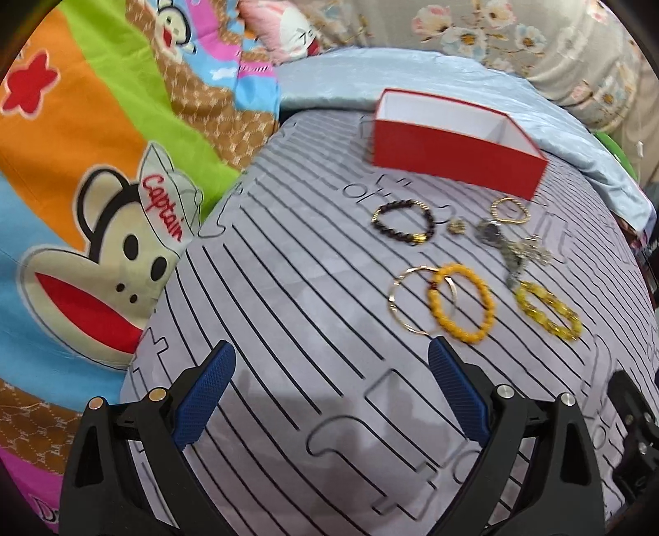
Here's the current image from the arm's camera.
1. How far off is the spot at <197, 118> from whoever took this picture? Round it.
32 cm
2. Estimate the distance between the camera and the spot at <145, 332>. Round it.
18 cm
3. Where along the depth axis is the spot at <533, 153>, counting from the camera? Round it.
23 cm
